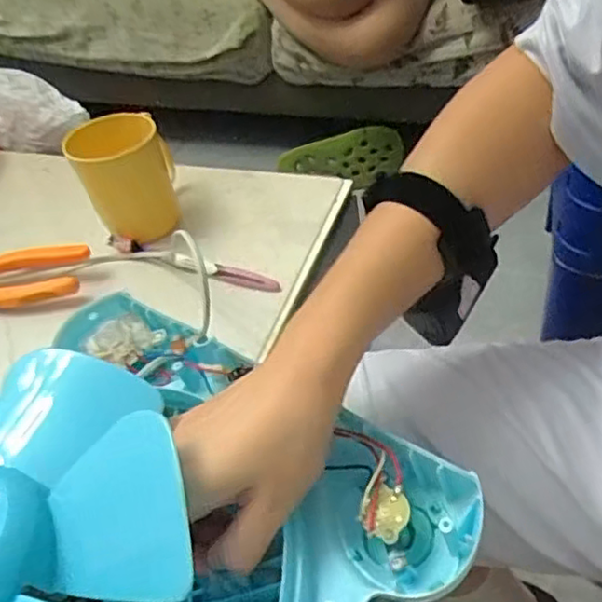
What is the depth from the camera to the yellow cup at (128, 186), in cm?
62.4
